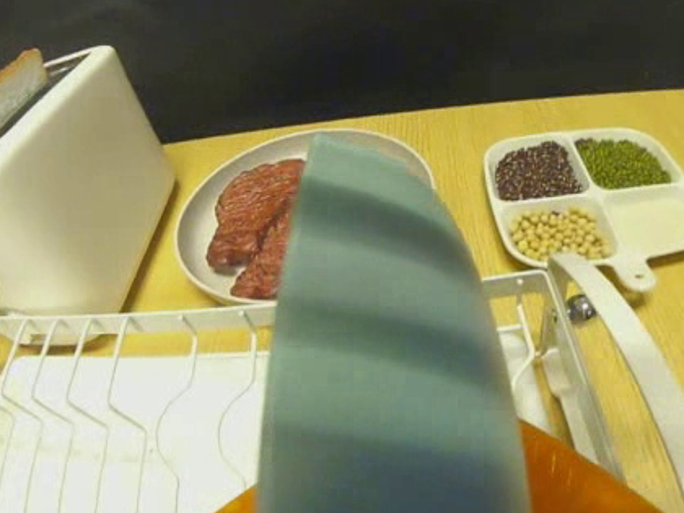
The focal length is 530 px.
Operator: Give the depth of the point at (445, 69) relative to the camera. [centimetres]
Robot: ~56.2 cm
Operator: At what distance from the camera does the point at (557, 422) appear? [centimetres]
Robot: ~24.0 cm
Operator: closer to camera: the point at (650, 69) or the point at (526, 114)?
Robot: the point at (526, 114)
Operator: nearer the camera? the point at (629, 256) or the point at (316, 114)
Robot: the point at (629, 256)
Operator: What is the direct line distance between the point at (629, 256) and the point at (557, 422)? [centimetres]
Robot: ~13.2 cm
